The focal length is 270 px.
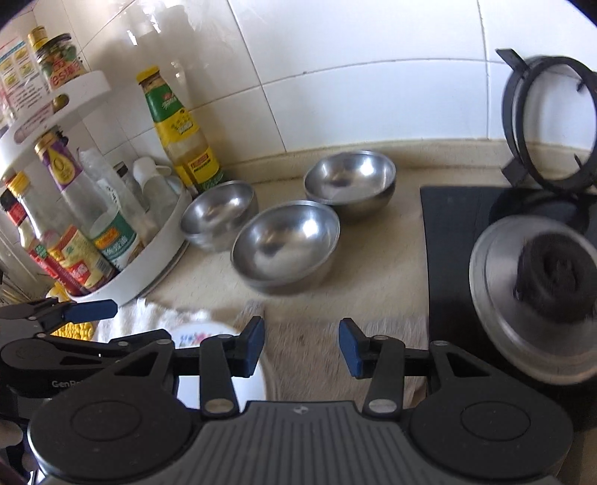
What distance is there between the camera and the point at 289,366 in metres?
0.23

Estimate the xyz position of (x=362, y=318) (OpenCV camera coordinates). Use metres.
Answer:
(0.057, 0.056, 0.247)

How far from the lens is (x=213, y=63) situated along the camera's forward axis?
0.33 m

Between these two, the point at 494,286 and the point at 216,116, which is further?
the point at 216,116

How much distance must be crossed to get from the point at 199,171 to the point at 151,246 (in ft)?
0.46

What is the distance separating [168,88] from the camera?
31.8 centimetres

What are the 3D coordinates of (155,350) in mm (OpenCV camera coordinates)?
(-48, 31, 79)

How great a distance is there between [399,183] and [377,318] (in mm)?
213

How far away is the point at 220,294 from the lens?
320 millimetres

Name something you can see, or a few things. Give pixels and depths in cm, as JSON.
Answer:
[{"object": "stove", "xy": [466, 243], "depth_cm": 25.8}, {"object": "grey towel", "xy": [311, 354], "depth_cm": 23.5}]

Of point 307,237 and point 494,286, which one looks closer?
point 494,286

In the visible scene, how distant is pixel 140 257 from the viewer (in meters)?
0.33

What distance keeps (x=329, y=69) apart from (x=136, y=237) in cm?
34.9

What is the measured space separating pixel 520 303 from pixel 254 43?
0.44 meters

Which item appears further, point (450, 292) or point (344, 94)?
point (344, 94)

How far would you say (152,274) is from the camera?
352mm

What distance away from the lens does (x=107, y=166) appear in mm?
294

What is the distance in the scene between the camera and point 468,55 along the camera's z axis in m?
0.24
